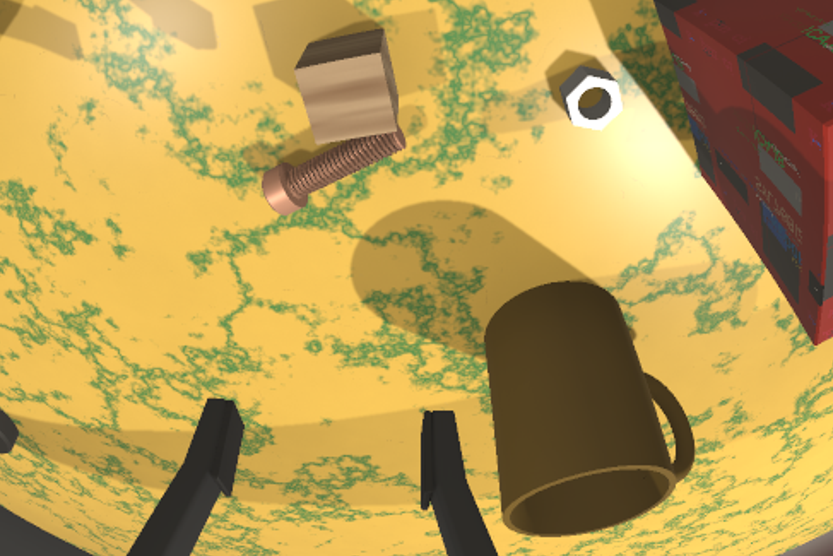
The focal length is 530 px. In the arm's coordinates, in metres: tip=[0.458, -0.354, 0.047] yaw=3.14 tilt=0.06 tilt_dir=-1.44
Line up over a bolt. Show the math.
Bolt: at (325, 170)
Going straight down, the gripper lands at: (362, 169)
Error right in the image ~ -0.012 m
Error up in the image ~ 0.008 m
Image right, in the arm's axes = (cos(yaw), sin(yaw)) = (cos(3.14), sin(3.14)) = (-1.000, 0.002)
Image up, in the arm's axes = (-sin(yaw), cos(yaw)) = (-0.002, -1.000)
Move = error right * image right + error up * image up = -0.012 * (-1.000, 0.002) + 0.008 * (-0.002, -1.000) = (0.012, -0.008) m
Target = tip + move = (0.458, -0.354) + (0.012, -0.008) = (0.470, -0.362) m
Distance to move = sqrt(0.012**2 + (-0.008)**2) = 0.014 m
Already lined up (within 0.02 m)? 0.014 < 0.02, so yes
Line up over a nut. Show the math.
Nut: at (597, 110)
Going straight down, the gripper lands at: (362, 169)
Error right in the image ~ 0.086 m
Error up in the image ~ 0.032 m
Image right, in the arm's axes = (cos(yaw), sin(yaw)) = (cos(3.14), sin(3.14)) = (-1.000, 0.002)
Image up, in the arm's axes = (-sin(yaw), cos(yaw)) = (-0.002, -1.000)
Move = error right * image right + error up * image up = 0.086 * (-1.000, 0.002) + 0.032 * (-0.002, -1.000) = (-0.086, -0.032) m
Target = tip + move = (0.458, -0.354) + (-0.086, -0.032) = (0.372, -0.386) m
Distance to move = sqrt((-0.086)**2 + (-0.032)**2) = 0.092 m
Already lined up (within 0.02 m)? 0.092 >= 0.02, so no
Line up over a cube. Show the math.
Cube: at (349, 86)
Going straight down, the gripper lands at: (362, 169)
Error right in the image ~ -0.001 m
Error up in the image ~ 0.045 m
Image right, in the arm's axes = (cos(yaw), sin(yaw)) = (cos(3.14), sin(3.14)) = (-1.000, 0.002)
Image up, in the arm's axes = (-sin(yaw), cos(yaw)) = (-0.002, -1.000)
Move = error right * image right + error up * image up = -0.001 * (-1.000, 0.002) + 0.045 * (-0.002, -1.000) = (0.001, -0.045) m
Target = tip + move = (0.458, -0.354) + (0.001, -0.045) = (0.459, -0.399) m
Distance to move = sqrt(0.001**2 + (-0.045)**2) = 0.045 m
Already lined up (within 0.02 m)? 0.045 >= 0.02, so no
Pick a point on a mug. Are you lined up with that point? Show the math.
Mug: at (577, 414)
Going straight down, the gripper lands at: (362, 169)
Error right in the image ~ 0.083 m
Error up in the image ~ -0.058 m
Image right, in the arm's axes = (cos(yaw), sin(yaw)) = (cos(3.14), sin(3.14)) = (-1.000, 0.002)
Image up, in the arm's axes = (-sin(yaw), cos(yaw)) = (-0.002, -1.000)
Move = error right * image right + error up * image up = 0.083 * (-1.000, 0.002) + (-0.058) * (-0.002, -1.000) = (-0.083, 0.058) m
Target = tip + move = (0.458, -0.354) + (-0.083, 0.058) = (0.375, -0.296) m
Distance to move = sqrt((-0.083)**2 + 0.058**2) = 0.101 m
Lined up (within 0.02 m)? 0.101 >= 0.02, so no
